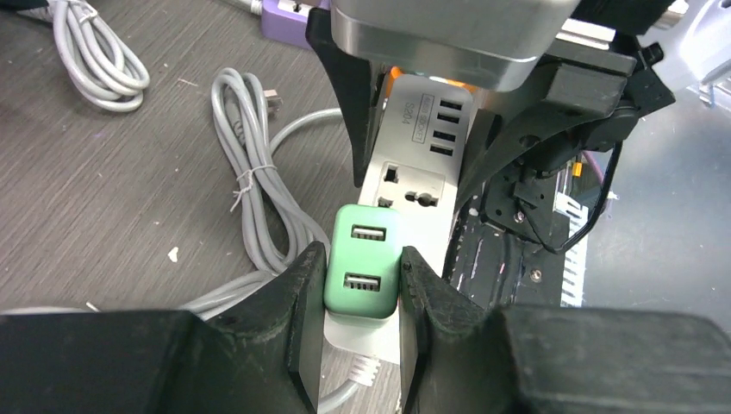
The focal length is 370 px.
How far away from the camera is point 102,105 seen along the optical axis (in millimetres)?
276

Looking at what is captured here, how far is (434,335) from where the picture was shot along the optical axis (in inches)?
2.37

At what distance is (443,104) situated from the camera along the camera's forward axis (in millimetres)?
213

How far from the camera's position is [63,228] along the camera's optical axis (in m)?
0.25

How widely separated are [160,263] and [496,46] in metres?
0.26

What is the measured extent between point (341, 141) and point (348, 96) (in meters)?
0.18

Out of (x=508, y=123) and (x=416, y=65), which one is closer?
(x=416, y=65)

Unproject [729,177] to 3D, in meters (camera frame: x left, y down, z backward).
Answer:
(-0.461, -0.041, -0.467)

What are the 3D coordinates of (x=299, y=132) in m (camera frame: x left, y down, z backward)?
(0.058, -0.068, -0.330)

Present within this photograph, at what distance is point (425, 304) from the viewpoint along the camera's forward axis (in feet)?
0.28

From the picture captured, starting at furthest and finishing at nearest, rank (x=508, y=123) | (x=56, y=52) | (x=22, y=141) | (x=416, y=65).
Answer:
1. (x=56, y=52)
2. (x=22, y=141)
3. (x=508, y=123)
4. (x=416, y=65)

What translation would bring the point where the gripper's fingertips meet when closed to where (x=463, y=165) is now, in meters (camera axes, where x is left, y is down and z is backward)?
(-0.055, -0.042, -0.051)

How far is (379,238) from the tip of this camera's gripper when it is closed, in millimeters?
20

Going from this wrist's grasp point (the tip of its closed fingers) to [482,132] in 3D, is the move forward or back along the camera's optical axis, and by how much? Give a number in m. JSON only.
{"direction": "forward", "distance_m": 0.032}

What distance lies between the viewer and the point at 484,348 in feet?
0.14

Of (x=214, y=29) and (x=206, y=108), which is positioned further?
(x=214, y=29)

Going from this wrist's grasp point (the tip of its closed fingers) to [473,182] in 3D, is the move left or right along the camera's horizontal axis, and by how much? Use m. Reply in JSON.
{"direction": "right", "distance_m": 0.057}

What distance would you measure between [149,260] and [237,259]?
5.8 cm

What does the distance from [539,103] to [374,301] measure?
0.278ft

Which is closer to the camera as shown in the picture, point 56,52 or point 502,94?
point 502,94

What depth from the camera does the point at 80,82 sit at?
26.0cm

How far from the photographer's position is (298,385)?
0.08 meters

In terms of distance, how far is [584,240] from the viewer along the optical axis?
366 mm

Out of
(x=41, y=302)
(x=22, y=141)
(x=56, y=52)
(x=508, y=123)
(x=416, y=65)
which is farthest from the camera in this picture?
(x=56, y=52)

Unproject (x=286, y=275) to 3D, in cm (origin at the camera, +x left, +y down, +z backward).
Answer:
(2.3, 1.9, -10.8)

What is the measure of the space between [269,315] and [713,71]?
1.043 feet
